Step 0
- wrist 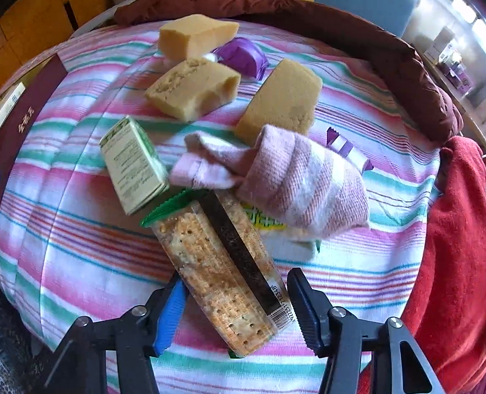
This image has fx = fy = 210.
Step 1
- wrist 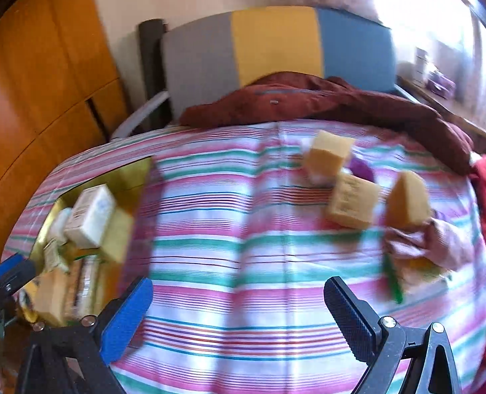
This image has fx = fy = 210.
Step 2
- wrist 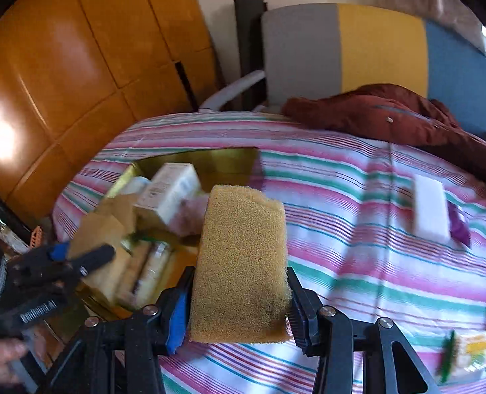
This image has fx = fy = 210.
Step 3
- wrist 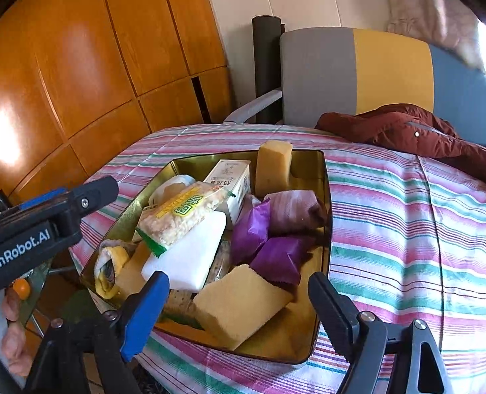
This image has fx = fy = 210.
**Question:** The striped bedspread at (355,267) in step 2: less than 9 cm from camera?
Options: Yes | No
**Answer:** No

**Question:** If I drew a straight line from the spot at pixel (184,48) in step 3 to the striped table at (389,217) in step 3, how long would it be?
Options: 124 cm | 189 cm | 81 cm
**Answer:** 124 cm

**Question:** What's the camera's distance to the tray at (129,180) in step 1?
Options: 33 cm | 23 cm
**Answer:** 33 cm

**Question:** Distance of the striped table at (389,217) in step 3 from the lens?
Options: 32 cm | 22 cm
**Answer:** 22 cm

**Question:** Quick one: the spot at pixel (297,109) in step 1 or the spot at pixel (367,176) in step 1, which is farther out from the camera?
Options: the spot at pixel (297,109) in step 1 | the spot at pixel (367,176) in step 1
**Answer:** the spot at pixel (297,109) in step 1

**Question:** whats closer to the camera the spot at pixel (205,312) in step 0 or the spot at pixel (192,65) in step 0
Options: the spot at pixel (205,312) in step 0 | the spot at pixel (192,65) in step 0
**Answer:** the spot at pixel (205,312) in step 0

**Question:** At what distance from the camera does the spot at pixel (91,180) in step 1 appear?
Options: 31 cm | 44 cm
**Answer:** 31 cm

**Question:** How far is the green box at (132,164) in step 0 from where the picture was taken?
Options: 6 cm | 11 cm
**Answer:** 11 cm

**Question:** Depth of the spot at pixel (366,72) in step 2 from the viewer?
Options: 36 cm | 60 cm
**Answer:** 60 cm

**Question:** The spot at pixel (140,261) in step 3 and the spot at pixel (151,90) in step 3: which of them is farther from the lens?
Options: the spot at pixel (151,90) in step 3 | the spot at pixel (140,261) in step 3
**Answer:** the spot at pixel (151,90) in step 3

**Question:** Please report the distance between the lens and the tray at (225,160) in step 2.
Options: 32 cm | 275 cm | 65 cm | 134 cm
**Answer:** 32 cm

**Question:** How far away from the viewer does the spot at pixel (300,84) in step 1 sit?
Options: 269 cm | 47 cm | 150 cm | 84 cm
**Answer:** 47 cm

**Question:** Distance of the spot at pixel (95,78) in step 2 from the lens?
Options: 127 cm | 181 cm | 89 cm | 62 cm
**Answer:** 62 cm

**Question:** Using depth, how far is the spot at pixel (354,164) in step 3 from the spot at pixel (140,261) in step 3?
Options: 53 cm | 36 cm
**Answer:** 36 cm

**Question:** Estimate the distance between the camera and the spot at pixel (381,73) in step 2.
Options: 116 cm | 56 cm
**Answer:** 56 cm

